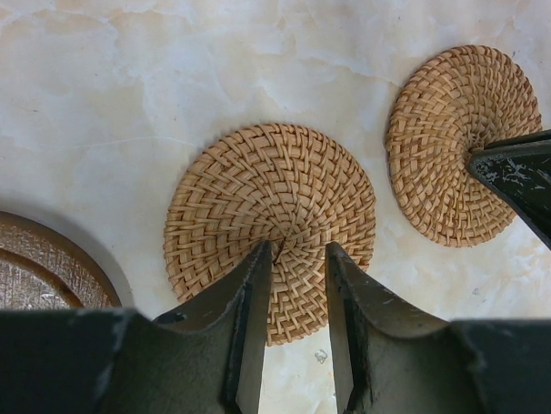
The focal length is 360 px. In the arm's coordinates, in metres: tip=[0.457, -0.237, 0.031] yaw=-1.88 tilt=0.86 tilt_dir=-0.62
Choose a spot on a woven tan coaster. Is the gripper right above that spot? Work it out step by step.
Woven tan coaster: at (469, 99)
Where the gripper would land: (291, 247)
Error right in the image ≈ 0.096 m
Error up in the image ≈ 0.071 m
Image right, in the arm's axes = (cos(yaw), sin(yaw)) = (cos(-1.88), sin(-1.88)) = (-0.304, -0.953)
Image up, in the arm's axes = (-sin(yaw), cos(yaw)) = (0.953, -0.304)
Move = error right * image right + error up * image up = 0.096 * (-0.304, -0.953) + 0.071 * (0.953, -0.304) = (0.038, -0.113) m
New position = tip + move = (0.457, -0.237) + (0.038, -0.113) = (0.495, -0.350) m
Length of the move = sqrt(0.038^2 + (-0.113)^2) = 0.119 m
Lined up (within 0.02 m)? 0.119 >= 0.02, so no
